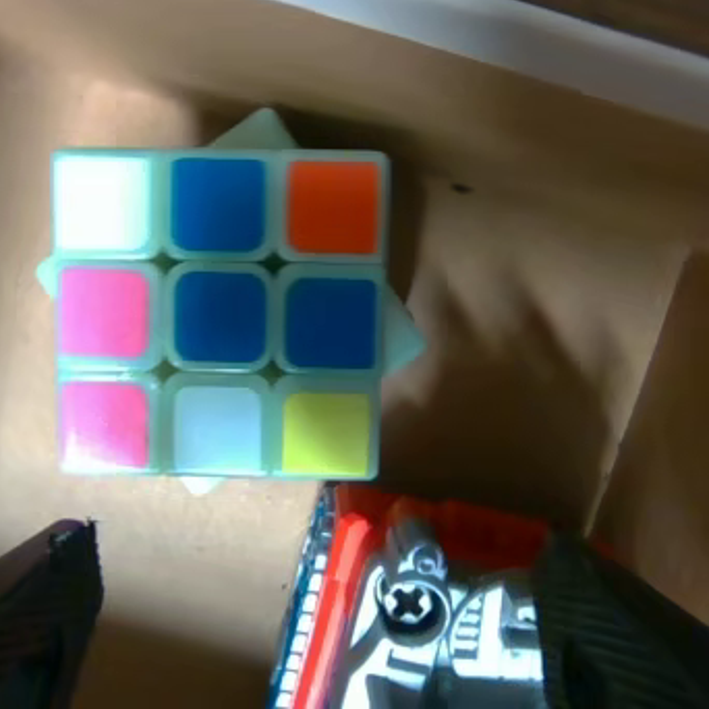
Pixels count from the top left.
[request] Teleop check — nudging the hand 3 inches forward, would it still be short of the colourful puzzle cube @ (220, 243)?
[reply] No.
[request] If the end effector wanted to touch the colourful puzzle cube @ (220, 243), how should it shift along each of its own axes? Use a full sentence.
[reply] Using the gripper's own axes, the move from the fingertips to the colourful puzzle cube @ (220, 243) is 0.6 inches to the left, 1.5 inches up and 1.5 inches forward.
